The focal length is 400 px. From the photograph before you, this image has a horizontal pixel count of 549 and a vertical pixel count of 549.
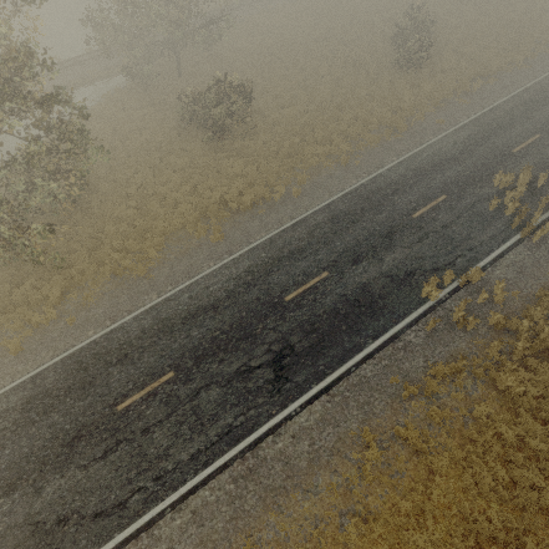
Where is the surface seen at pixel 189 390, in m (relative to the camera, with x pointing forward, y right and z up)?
(13.23, -2.95, -4.02)

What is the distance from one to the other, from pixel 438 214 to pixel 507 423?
9633mm

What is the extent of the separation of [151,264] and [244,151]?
9.67 m

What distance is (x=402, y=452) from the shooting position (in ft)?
38.6

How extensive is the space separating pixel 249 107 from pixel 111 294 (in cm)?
1722

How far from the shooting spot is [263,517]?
34.8 feet

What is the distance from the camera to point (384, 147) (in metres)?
23.7

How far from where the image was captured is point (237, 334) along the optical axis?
582 inches

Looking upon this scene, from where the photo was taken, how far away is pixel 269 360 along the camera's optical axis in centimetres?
1395

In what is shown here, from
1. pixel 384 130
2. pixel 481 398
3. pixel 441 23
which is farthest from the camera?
pixel 441 23

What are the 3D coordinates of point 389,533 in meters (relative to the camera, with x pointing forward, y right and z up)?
(10.41, 3.08, -7.03)

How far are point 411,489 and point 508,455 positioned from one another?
3.00 metres

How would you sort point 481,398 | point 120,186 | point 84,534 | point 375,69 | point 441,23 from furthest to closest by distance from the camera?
point 441,23, point 375,69, point 120,186, point 481,398, point 84,534

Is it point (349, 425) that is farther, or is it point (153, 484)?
point (349, 425)

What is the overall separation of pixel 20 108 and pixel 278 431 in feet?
45.6

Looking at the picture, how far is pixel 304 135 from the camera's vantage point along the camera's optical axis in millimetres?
24822

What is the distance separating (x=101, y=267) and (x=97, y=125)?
553 inches

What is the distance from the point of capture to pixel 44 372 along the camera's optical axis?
46.5 ft

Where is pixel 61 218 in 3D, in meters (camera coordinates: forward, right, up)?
(20.89, -11.45, 2.94)

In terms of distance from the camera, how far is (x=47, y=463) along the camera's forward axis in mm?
11622

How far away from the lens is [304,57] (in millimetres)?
33739

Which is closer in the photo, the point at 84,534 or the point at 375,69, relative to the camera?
the point at 84,534

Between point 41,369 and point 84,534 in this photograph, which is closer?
point 84,534
